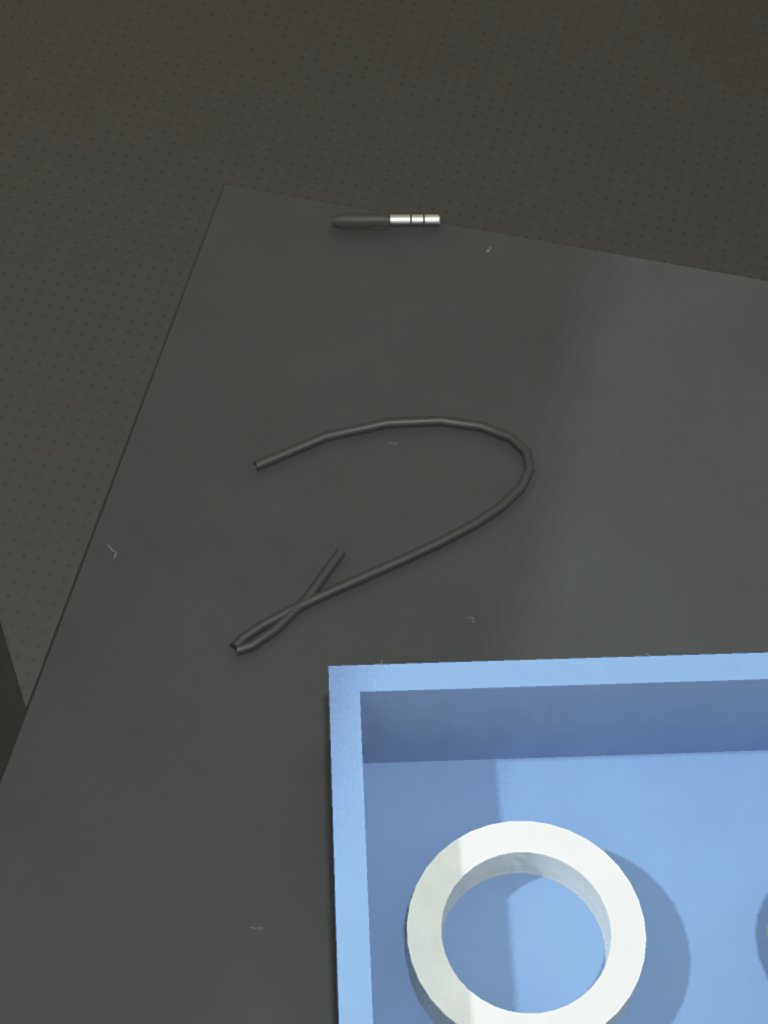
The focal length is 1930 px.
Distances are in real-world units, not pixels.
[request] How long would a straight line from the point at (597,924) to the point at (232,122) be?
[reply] 1576 millimeters.
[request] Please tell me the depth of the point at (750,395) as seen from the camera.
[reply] 1062 millimeters.
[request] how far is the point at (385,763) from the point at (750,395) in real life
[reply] 304 millimeters.
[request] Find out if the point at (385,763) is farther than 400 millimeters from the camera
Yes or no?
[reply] Yes.
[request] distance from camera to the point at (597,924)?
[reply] 886 millimeters.
